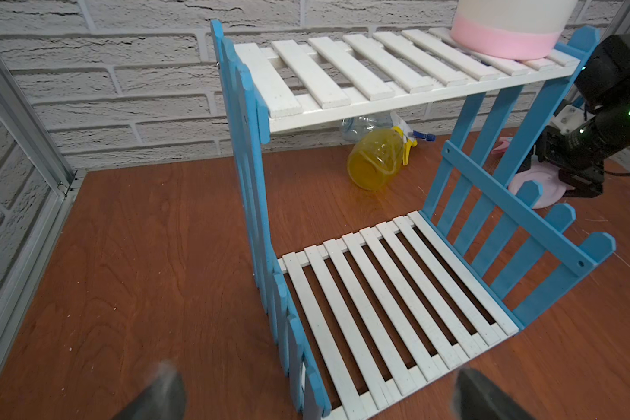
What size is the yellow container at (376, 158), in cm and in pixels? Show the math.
Real span: about 11.9 cm
Edges: (352, 180), (402, 136)
Span in pixels = sqrt((402 - 352)^2 + (180 - 136)^2) = 67 px
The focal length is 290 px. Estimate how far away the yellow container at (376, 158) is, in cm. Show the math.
Distance from the camera = focal length * real span / span in pixels = 290 * 11.9 / 67 = 51.5 cm
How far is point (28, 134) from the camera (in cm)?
47.9
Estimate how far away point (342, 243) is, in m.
0.444
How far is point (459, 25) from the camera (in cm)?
24.5
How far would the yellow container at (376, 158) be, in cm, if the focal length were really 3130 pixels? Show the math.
Distance from the camera = focal length * real span / span in pixels = 3130 * 11.9 / 67 = 555.9 cm
